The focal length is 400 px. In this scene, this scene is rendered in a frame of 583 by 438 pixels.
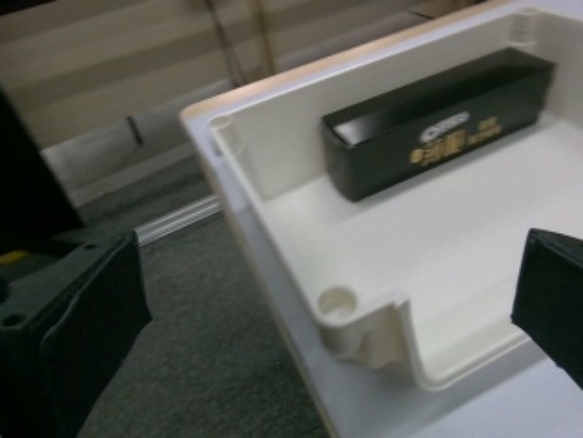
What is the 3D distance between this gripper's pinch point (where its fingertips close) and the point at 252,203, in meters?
0.106

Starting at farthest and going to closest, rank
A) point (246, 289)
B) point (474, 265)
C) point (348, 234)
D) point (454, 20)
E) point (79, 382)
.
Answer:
1. point (246, 289)
2. point (454, 20)
3. point (348, 234)
4. point (474, 265)
5. point (79, 382)

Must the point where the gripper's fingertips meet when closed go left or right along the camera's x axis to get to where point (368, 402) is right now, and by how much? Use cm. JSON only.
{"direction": "right", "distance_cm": 3.2}

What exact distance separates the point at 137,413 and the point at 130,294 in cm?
100.2

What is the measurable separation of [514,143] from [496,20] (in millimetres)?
102

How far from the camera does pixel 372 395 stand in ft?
0.679

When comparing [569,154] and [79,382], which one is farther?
[569,154]

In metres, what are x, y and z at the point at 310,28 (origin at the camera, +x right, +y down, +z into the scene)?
(0.077, -0.769, 1.593)

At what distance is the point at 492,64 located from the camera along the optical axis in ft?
1.053

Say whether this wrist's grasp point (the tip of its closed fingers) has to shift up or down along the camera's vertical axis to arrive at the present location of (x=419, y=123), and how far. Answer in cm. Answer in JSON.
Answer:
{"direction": "up", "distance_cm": 7.7}

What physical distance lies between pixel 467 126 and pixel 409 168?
2.18 inches

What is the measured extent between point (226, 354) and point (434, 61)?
867mm

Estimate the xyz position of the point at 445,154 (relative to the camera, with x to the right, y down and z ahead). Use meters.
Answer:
(0.123, -0.052, 0.316)

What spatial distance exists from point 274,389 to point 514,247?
777mm

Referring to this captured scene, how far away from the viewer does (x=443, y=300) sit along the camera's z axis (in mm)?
243

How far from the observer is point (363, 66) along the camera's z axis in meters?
0.307

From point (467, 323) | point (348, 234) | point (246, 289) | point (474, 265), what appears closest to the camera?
point (467, 323)

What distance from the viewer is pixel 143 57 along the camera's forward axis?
4.380 feet

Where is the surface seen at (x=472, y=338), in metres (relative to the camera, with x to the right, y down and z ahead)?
(0.100, 0.066, 0.219)

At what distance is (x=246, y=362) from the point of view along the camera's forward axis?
0.971m

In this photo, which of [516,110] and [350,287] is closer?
[350,287]

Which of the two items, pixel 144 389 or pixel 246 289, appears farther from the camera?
pixel 246 289

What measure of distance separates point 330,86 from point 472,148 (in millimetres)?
129

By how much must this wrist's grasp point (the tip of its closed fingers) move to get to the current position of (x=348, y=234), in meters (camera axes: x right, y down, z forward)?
(0.033, 0.004, 0.178)

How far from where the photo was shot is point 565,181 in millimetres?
293

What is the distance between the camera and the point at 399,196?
0.309 m

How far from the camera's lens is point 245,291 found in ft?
3.706
